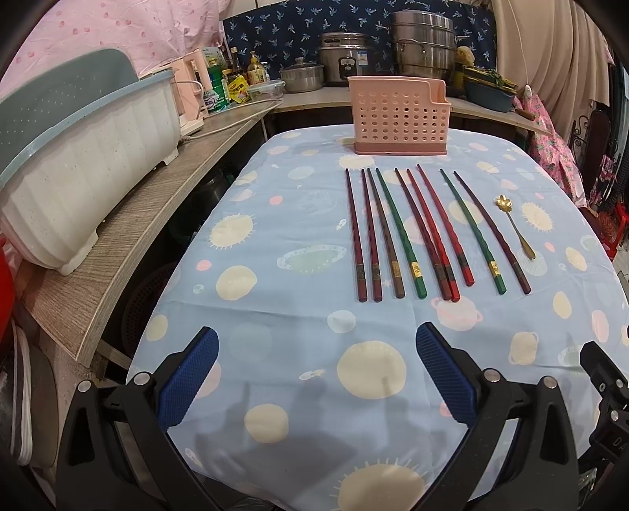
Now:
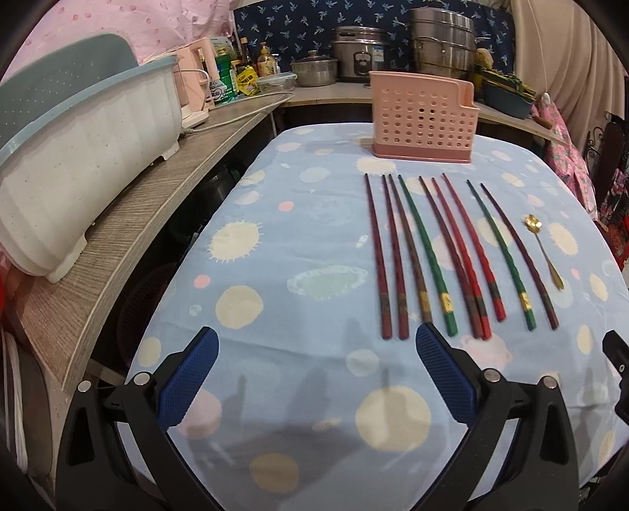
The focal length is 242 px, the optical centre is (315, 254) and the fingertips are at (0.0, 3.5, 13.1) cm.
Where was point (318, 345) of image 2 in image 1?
[304, 308]
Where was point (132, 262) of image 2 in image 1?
[142, 249]
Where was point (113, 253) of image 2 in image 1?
[125, 242]
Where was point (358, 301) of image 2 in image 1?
[338, 272]
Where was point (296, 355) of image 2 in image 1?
[285, 317]
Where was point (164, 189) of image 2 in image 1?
[167, 189]
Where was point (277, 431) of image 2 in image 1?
[269, 384]
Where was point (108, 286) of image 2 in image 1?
[121, 269]
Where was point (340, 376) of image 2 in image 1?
[323, 333]
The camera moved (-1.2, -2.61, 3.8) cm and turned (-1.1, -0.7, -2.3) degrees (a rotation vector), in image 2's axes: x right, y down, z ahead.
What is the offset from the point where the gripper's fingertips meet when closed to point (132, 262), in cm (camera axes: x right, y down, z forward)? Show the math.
In image 1: (142, 249)
Lens distortion: too large to triangulate
Estimated depth ≈ 19.0 cm
Right of the camera ≈ -18.2 cm
Down from the camera ≈ 0.7 cm
Offset = (right, down, depth) − fingertips = (-18.2, 0.7, 19.0) − (0.0, 3.5, 13.1) = (-18.2, -2.8, 5.9) cm
Would closing now pinch that exact spot? no
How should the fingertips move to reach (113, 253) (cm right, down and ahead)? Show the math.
In image 1: (125, 242)
Lens distortion: too large to triangulate
Estimated depth ≈ 18.8 cm
Right of the camera ≈ -21.2 cm
Down from the camera ≈ -0.2 cm
Offset = (right, down, depth) − fingertips = (-21.2, -0.2, 18.8) − (0.0, 3.5, 13.1) = (-21.2, -3.7, 5.7) cm
Would closing now pinch that exact spot? no
